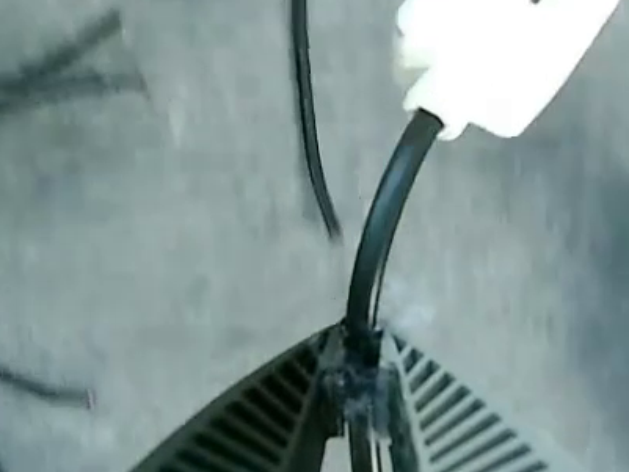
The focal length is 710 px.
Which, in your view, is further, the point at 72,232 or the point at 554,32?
the point at 72,232

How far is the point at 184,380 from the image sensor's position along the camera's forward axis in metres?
0.335

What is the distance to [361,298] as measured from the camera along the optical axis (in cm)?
13.3

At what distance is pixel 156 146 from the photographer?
1.108ft

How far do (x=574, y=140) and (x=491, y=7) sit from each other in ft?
0.495

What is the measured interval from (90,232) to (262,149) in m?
0.098

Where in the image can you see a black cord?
(383, 226)

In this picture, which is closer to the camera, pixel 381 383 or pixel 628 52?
pixel 381 383

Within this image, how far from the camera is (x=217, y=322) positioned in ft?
1.074

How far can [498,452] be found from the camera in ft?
0.303

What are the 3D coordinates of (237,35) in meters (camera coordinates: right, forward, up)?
(-0.034, 0.323, 0.089)

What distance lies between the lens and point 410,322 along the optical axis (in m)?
0.292

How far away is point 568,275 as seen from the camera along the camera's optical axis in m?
0.267

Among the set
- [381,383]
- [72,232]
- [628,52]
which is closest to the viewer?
[381,383]

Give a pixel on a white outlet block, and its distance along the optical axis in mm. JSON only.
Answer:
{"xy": [519, 7], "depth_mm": 130}

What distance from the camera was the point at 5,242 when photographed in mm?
370

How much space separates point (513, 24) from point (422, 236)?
0.543 feet

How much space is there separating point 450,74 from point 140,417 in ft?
0.875

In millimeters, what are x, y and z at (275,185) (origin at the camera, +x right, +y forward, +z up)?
(-17, 315, 22)
